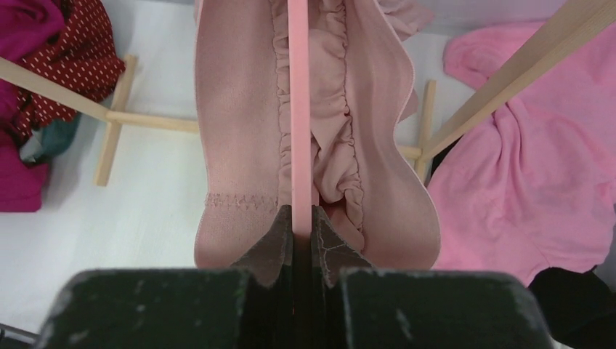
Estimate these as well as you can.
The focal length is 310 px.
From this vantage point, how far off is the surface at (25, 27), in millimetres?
Roughly 548 mm from the viewpoint.
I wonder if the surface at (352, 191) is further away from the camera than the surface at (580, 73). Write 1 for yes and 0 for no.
0
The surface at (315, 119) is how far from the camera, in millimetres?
Roughly 172 mm.
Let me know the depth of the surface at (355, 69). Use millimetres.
The surface at (355, 69) sits about 171 mm away.
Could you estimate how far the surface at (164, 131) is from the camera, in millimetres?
That's 618 mm.
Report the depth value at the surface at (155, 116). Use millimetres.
About 604 mm.
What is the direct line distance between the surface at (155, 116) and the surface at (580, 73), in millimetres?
I'd say 743 mm.
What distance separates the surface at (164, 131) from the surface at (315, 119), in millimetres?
532 mm or so.
